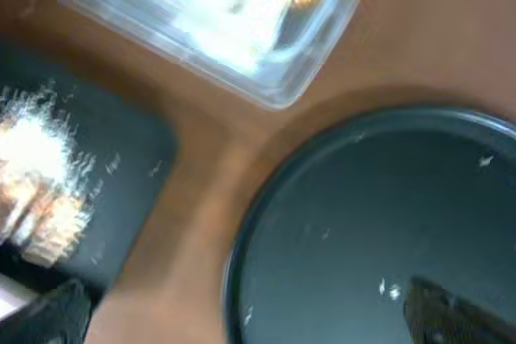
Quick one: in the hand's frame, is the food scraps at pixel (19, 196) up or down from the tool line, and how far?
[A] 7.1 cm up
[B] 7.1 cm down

B

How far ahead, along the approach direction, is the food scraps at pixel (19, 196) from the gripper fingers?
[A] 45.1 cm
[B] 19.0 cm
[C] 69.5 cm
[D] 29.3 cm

B

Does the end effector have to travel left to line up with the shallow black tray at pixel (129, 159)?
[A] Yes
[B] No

A

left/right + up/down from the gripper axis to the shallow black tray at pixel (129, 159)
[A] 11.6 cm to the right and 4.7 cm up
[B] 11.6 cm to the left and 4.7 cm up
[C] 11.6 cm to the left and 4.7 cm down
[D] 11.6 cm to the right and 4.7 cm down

C

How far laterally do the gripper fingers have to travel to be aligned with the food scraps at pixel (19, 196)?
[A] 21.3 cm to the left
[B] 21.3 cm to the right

A

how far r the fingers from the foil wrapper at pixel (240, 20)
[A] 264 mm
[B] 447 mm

A

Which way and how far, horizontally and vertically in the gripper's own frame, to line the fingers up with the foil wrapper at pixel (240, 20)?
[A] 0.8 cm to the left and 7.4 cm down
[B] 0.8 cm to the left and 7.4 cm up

B

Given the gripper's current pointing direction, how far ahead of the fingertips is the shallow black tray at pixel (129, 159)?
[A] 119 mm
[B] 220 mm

B

